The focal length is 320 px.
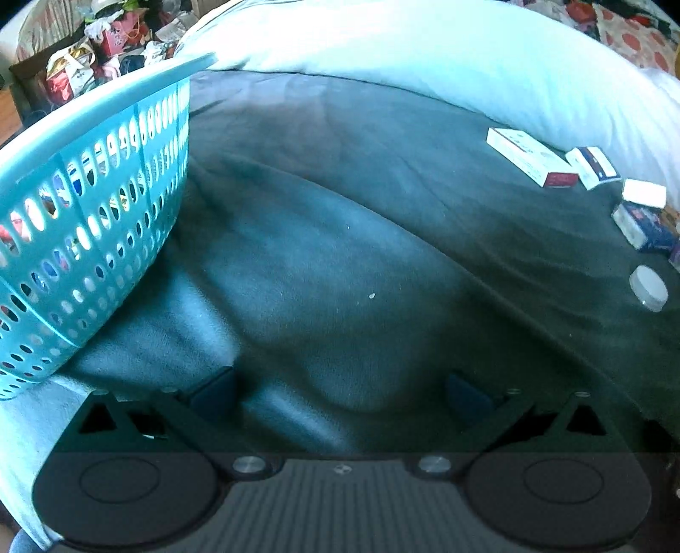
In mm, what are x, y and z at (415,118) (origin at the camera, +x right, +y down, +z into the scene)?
(75, -189, 297)

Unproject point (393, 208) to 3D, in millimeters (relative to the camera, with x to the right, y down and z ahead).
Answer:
(30, -55, 194)

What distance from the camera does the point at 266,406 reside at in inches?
4.59

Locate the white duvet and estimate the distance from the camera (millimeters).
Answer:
[425, 55], 334 millimeters

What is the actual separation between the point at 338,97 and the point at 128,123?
1.000 ft

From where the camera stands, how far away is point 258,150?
0.248 m

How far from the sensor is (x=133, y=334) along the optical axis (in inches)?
5.12

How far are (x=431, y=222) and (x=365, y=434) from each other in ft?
0.430

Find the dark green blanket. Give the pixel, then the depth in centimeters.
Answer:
[322,263], 16.4 centimeters

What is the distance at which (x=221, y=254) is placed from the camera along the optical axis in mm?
168

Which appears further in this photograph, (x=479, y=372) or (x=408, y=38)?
(x=408, y=38)

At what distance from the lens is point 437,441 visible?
0.359ft

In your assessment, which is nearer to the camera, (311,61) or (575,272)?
(575,272)

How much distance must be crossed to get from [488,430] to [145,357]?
0.139 meters

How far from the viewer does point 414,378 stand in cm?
12.7

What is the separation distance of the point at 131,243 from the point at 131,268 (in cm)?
1.3

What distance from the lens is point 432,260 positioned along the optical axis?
163mm

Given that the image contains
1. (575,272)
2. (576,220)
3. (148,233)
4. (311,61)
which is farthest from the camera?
(311,61)

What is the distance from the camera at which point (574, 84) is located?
9.82 inches
